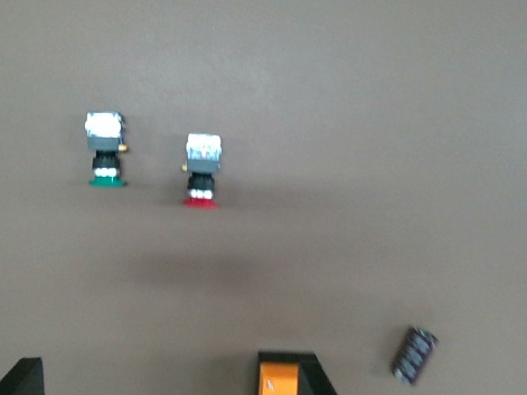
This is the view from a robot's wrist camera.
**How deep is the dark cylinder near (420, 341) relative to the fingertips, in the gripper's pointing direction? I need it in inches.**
12.5 in

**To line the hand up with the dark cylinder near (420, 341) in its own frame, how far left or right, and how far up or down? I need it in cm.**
26.4 cm to the right, 12.5 cm down

